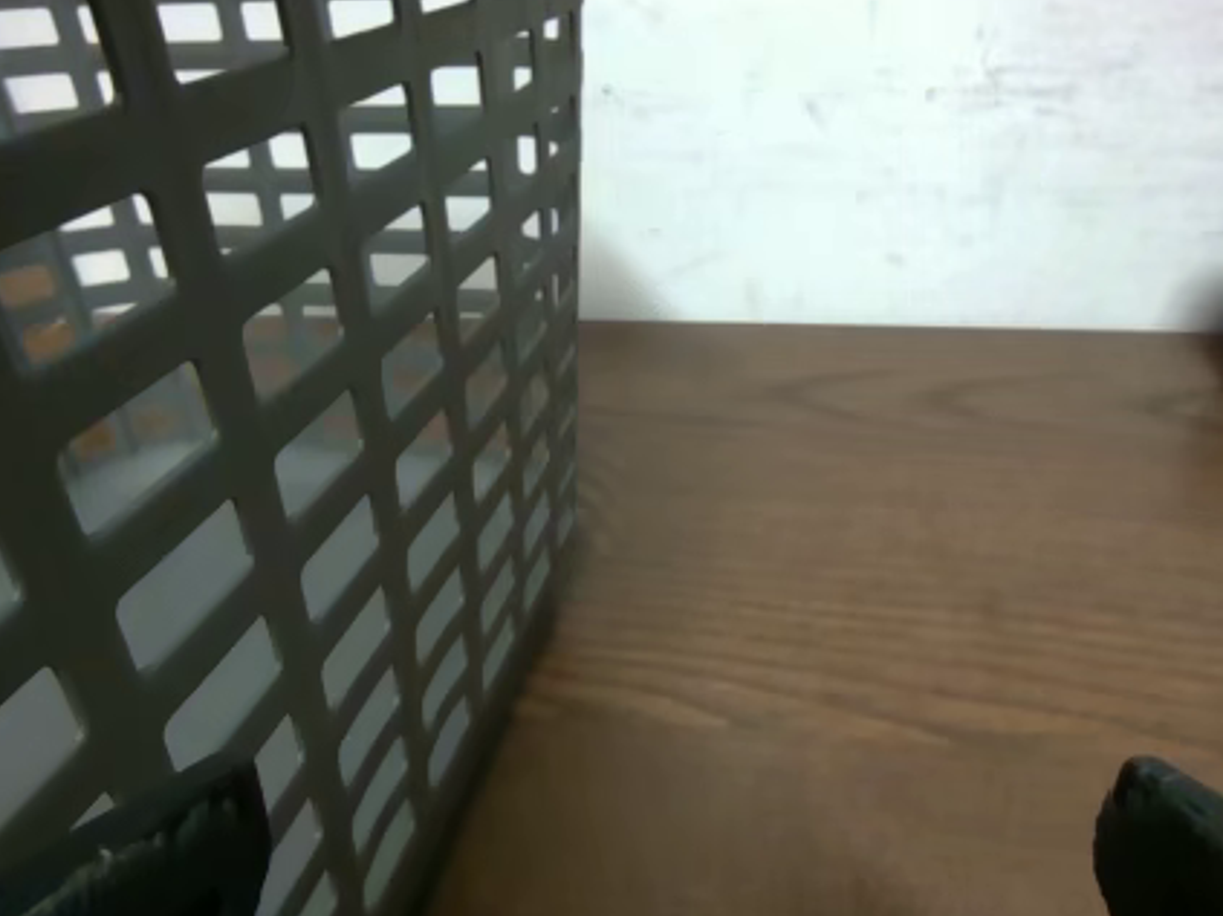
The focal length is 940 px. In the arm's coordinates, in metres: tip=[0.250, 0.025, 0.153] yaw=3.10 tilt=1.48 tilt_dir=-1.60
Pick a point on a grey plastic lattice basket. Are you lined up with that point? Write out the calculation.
Grey plastic lattice basket: at (166, 186)
Spot straight below the gripper: below the picture
Offset right in the picture ≈ -0.060 m
Offset up in the picture ≈ 0.052 m
Picture right, in the arm's axes = (cos(yaw), sin(yaw)) = (cos(3.10), sin(3.10)) = (-0.999, 0.042)
Picture up, in the arm's axes = (-sin(yaw), cos(yaw)) = (-0.042, -0.999)
Move = offset right · picture right + offset up · picture up = -0.060 · (-0.999, 0.042) + 0.052 · (-0.042, -0.999) = (0.058, -0.054) m
Goal = tip + move = (0.250, 0.025) + (0.058, -0.054) = (0.308, -0.029) m
Distance to move = √(0.058² + (-0.054)²) = 0.079 m
Lined up (within 0.02 m)? 0.079 ≥ 0.02, so no
